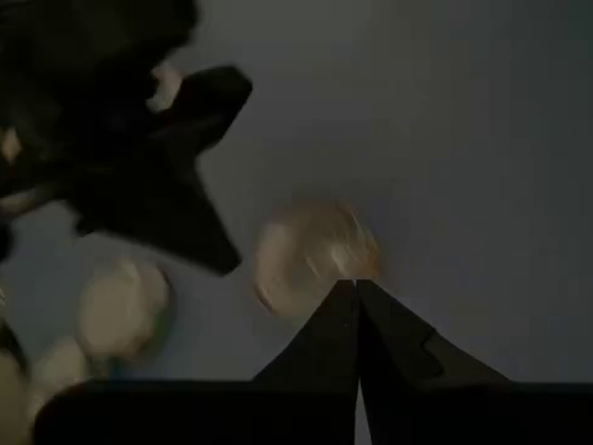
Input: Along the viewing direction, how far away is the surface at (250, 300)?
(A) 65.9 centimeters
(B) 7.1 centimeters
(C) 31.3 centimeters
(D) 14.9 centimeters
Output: (C)
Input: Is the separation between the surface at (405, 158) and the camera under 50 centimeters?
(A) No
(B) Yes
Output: (B)
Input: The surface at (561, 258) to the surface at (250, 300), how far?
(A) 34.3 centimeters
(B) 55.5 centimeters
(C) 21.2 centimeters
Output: (C)
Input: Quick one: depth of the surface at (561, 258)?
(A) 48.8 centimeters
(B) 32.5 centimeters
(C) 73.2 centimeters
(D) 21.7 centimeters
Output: (D)
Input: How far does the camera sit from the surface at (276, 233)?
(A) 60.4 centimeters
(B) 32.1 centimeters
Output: (B)
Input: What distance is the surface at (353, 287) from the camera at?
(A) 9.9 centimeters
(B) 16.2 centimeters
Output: (A)
